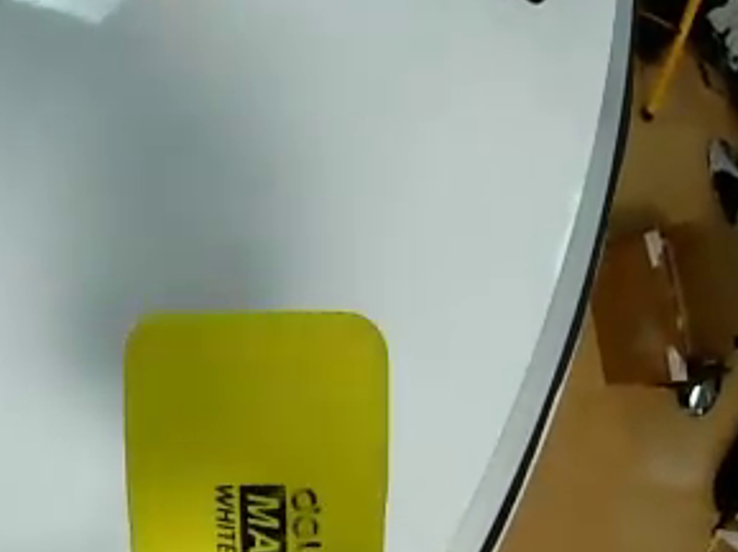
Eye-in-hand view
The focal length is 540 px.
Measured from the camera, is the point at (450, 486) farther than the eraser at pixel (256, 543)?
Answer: Yep.
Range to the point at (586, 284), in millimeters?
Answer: Around 295 millimeters.
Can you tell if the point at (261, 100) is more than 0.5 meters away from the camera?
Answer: Nope.
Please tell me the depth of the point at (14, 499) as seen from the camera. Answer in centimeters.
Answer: Around 16.7 centimeters.
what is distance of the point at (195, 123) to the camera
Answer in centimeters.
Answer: Around 23.0 centimeters.
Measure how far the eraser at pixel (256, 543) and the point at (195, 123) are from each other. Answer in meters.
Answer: Around 0.199 meters.
